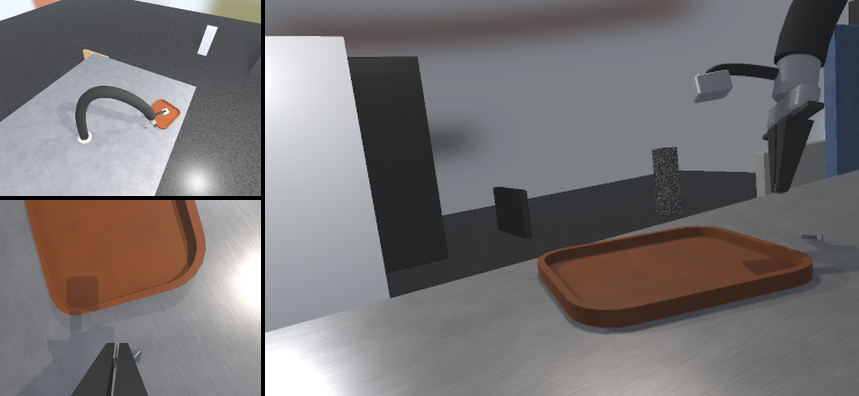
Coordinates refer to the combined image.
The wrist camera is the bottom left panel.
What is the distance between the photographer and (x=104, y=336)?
7.62 inches

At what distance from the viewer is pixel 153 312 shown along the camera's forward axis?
0.171 m

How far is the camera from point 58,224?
0.200 meters

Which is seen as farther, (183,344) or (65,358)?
(65,358)

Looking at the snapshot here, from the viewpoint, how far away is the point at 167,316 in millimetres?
166

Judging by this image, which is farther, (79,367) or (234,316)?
(79,367)

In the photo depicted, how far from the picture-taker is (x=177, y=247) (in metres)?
0.155

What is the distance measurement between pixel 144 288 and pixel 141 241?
0.054 m

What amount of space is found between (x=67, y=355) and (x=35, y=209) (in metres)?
0.217

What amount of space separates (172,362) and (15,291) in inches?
10.50

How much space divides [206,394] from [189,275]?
0.133 metres

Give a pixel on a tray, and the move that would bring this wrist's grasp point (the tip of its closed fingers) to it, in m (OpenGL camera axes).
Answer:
[114,249], offset (-0.008, 0.102, -0.055)

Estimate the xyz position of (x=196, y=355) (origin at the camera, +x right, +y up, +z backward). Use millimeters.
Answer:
(73, -64, -160)

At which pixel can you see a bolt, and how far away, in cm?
(137, 355), 17.3 cm

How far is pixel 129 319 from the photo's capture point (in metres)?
0.181

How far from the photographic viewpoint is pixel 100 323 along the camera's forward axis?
0.194m

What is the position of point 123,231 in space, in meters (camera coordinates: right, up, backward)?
(-0.008, 0.080, -0.172)

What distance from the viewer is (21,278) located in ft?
0.768
